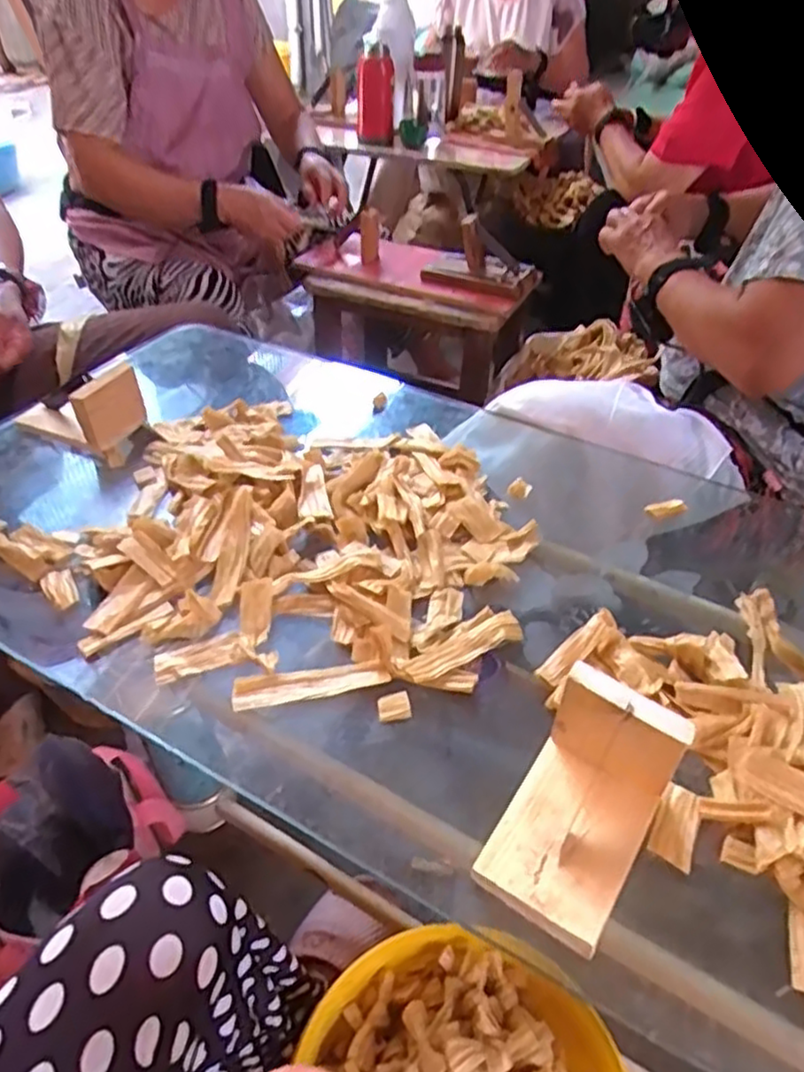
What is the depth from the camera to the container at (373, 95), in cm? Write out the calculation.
Opposite edges: (376, 43), (376, 146)
Actual size across the view ≈ 23.8 cm
Apparent size = 146 - 43 = 103 px
Focal length ≈ 700 px
Distance = focal length · actual size / apparent size = 700 · 23.8 / 103 = 161.7 cm
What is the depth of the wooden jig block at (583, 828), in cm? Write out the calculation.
Opposite edges: (641, 694), (528, 919)
Actual size across the view ≈ 14.6 cm
Apparent size = √((641 - 528)² + (919 - 694)²) = 252 px
Distance = focal length · actual size / apparent size = 700 · 14.6 / 252 = 40.6 cm
